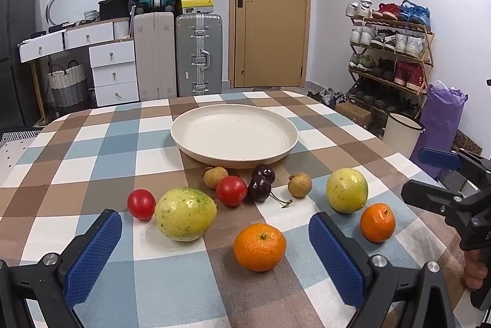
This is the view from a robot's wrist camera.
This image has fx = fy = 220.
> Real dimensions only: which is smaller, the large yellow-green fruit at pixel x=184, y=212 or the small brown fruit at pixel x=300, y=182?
The small brown fruit.
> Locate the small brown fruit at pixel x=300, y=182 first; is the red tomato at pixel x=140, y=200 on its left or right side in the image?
Left.
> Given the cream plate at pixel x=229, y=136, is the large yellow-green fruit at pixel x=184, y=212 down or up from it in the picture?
Down.
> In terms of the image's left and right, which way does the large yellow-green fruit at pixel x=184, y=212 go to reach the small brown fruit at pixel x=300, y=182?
Right.
